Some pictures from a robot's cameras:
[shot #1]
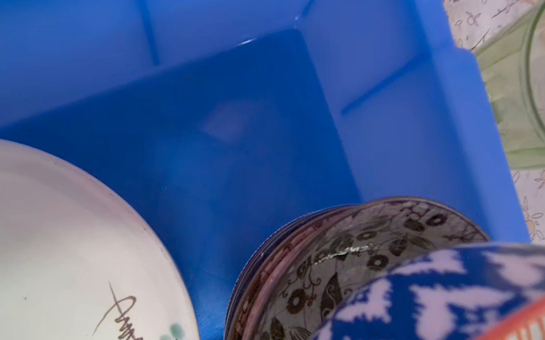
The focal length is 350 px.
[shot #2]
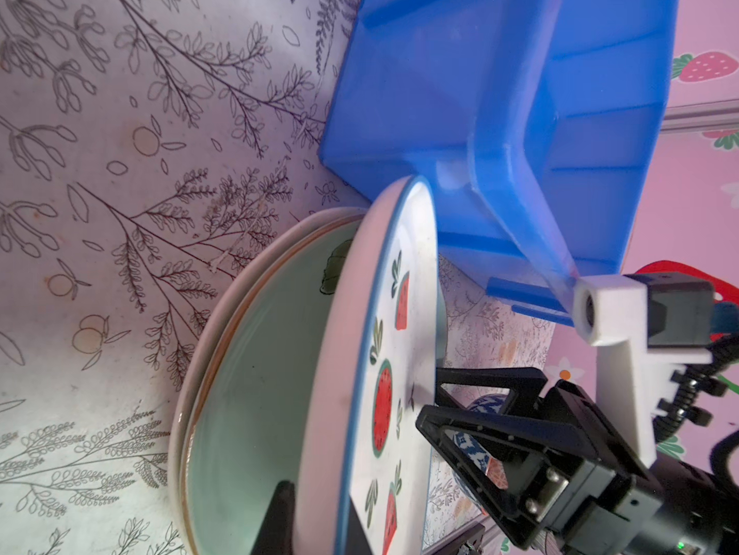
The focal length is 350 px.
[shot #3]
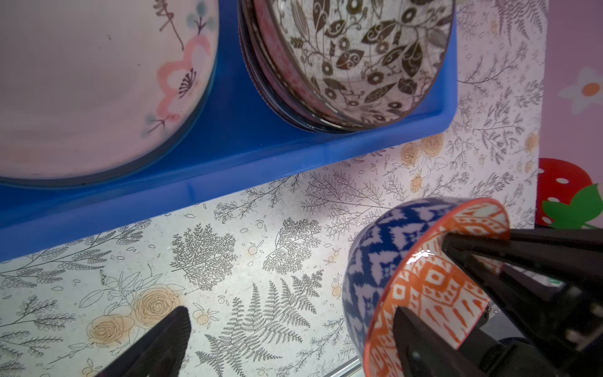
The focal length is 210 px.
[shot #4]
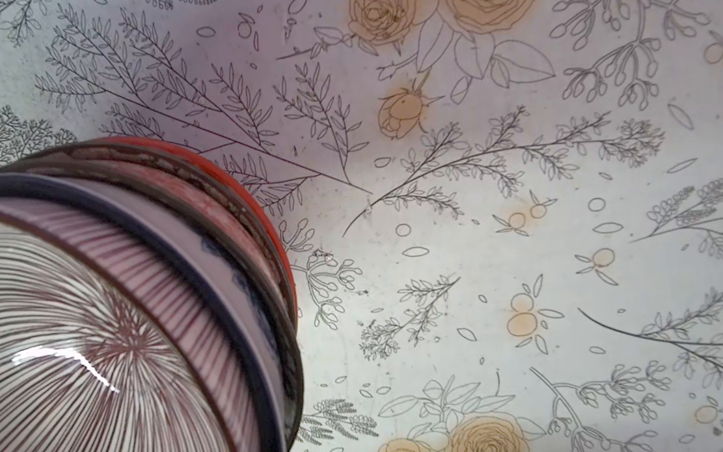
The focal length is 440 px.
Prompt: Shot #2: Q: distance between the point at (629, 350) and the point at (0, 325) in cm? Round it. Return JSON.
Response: {"answer_cm": 27}

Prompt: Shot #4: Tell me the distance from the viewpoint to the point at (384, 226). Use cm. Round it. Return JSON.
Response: {"answer_cm": 21}

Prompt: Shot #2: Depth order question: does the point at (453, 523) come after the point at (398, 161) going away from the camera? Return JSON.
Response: {"answer": true}

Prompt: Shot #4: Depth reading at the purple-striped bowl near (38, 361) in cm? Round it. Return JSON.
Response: {"answer_cm": 12}

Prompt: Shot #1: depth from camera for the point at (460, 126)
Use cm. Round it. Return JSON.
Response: {"answer_cm": 14}

